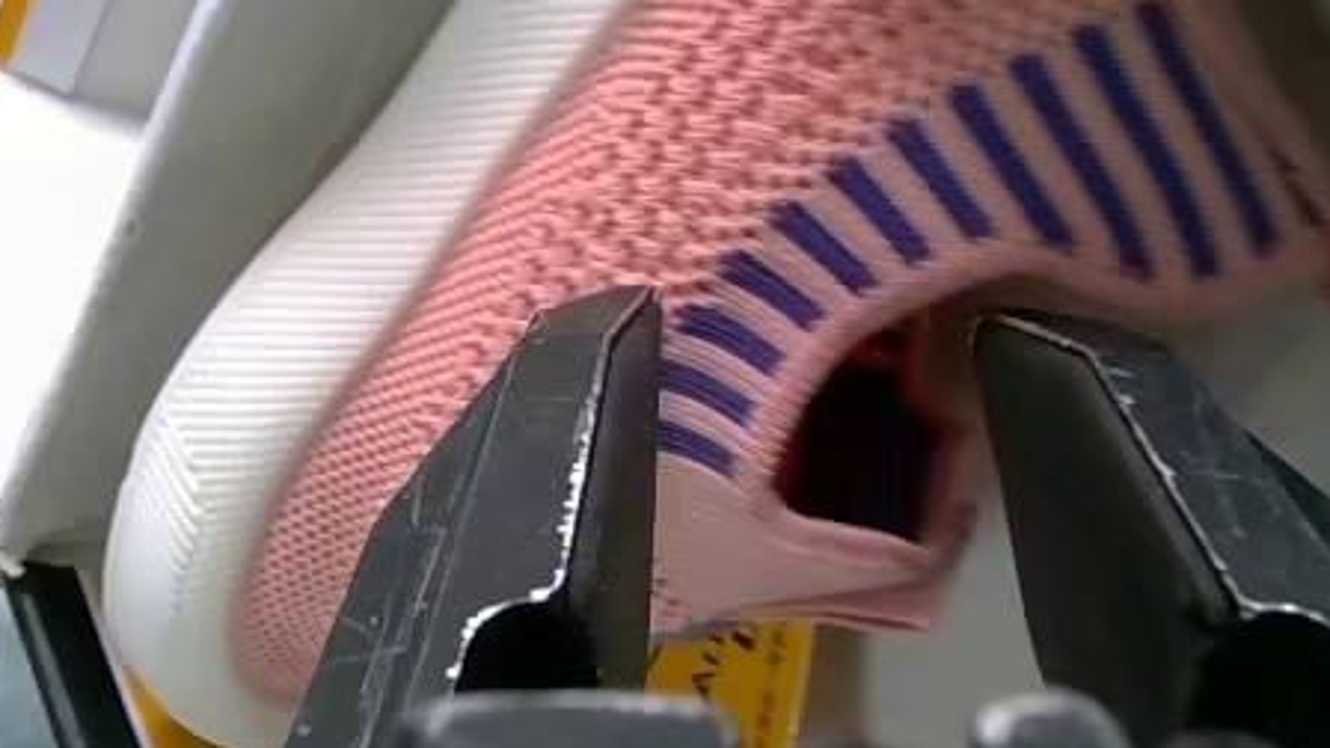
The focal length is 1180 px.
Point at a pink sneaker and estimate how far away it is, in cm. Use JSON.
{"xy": [835, 34], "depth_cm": 9.6}
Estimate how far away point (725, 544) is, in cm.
9.9
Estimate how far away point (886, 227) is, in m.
0.097
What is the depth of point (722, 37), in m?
0.099
